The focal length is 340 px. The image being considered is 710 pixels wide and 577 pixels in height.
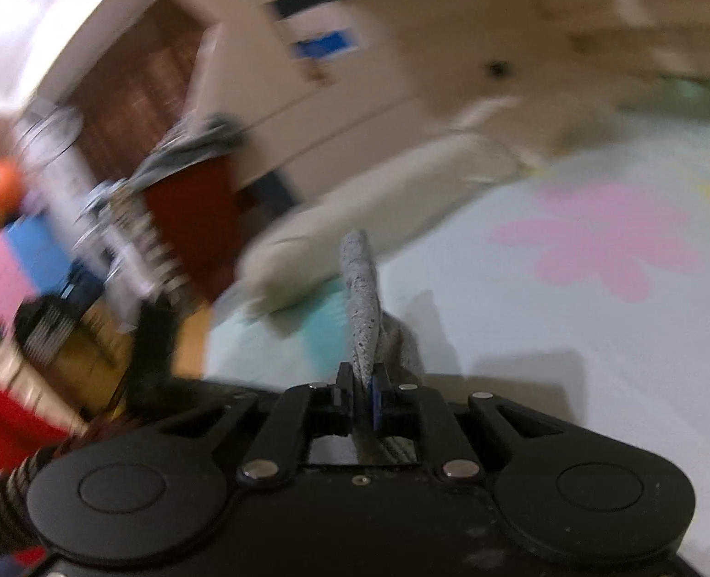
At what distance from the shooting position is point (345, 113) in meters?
0.799

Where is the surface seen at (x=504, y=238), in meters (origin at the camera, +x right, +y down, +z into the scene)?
(0.207, -0.069, 0.440)

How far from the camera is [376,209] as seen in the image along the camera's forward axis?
566mm

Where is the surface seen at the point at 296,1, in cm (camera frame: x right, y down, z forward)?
(-16.0, -76.0, 65.9)

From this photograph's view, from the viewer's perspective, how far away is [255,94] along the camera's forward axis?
718 mm

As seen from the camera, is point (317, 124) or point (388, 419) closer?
point (388, 419)

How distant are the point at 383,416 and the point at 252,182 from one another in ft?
2.665

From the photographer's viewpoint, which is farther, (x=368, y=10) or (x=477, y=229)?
(x=368, y=10)

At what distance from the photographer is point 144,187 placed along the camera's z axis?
65.7cm

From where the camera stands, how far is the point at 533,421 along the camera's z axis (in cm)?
7.2

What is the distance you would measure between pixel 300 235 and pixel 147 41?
2.735 m

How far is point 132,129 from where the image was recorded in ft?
6.854

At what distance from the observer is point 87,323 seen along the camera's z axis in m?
1.917

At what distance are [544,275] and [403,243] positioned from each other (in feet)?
0.894

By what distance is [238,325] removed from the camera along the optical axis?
62.9cm

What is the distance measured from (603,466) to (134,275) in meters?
2.845

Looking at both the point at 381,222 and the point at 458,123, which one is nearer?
the point at 381,222

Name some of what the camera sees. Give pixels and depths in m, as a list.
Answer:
- blue label (325, 43): 0.759 m
